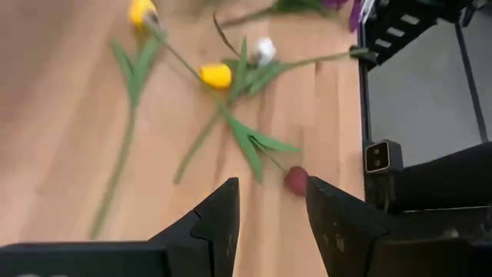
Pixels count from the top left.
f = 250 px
| distance camera to the yellow tulip located at (216, 74) (inches) | 14 |
